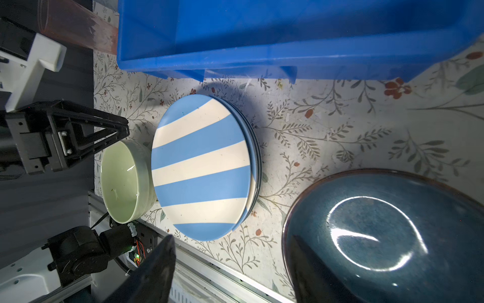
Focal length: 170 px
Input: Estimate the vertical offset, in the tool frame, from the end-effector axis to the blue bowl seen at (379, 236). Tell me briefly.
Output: The gripper should go 6.1 centimetres down.
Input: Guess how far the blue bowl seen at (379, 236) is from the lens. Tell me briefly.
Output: 16.7 centimetres from the camera.
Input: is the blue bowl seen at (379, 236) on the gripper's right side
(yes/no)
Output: Yes
